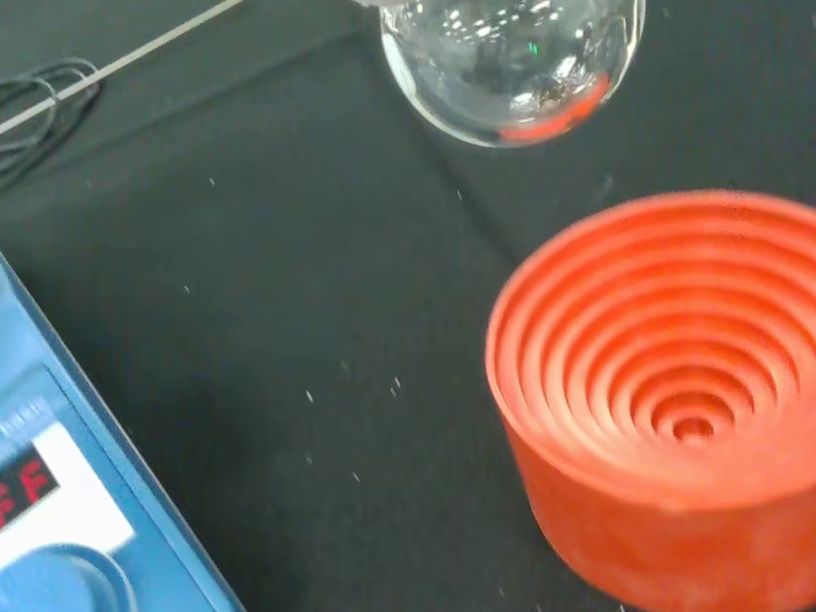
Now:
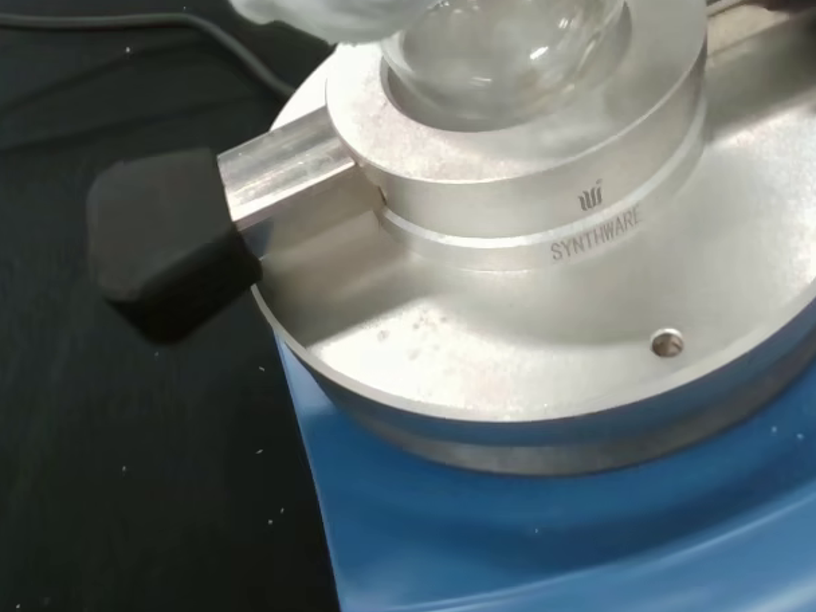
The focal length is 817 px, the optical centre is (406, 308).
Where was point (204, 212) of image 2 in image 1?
out of view
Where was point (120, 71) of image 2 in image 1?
out of view
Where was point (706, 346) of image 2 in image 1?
out of view
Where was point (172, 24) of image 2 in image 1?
out of view
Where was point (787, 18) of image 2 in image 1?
out of view
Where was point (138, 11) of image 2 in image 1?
out of view
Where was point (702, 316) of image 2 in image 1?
out of view
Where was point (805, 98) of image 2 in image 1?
out of view
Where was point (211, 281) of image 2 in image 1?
out of view
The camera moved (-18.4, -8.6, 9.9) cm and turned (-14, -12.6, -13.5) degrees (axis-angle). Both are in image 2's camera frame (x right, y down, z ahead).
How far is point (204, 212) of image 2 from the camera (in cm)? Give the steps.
Match in image 1: out of view, so can't triangulate
Estimated depth ~ 17.0 cm
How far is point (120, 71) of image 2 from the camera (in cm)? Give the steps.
Match in image 1: out of view, so can't triangulate
Estimated depth ~ 42.9 cm
